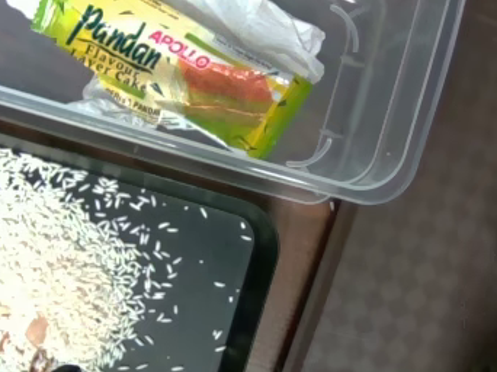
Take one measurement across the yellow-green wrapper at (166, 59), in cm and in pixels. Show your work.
Physical span ≈ 5.5 cm
Edges: (136, 113), (189, 18)
Apparent span = √((189 - 136)² + (113 - 18)²) = 109 px
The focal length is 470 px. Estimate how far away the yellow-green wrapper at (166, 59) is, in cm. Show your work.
Distance = focal length × physical span / apparent span = 470 × 5.5 / 109 = 23.7 cm
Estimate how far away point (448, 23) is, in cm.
19.4
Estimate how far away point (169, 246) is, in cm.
28.4
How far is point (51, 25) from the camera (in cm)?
22.4
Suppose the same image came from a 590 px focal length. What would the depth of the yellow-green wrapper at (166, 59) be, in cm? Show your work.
Distance = focal length × physical span / apparent span = 590 × 5.5 / 109 = 29.8 cm
